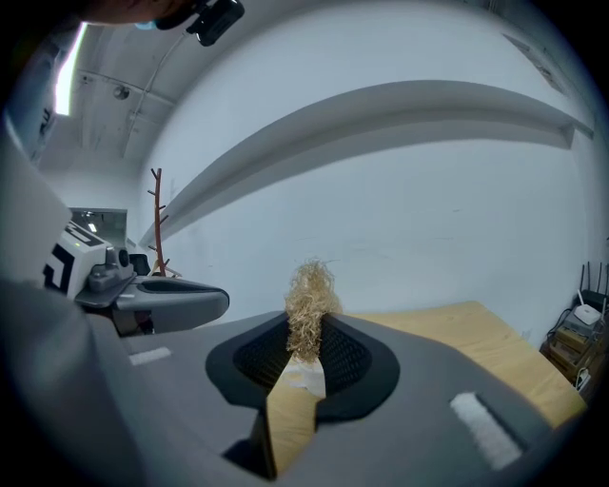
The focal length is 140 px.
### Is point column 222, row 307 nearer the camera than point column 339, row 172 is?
yes

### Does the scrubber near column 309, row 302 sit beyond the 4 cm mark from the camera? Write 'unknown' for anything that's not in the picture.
yes

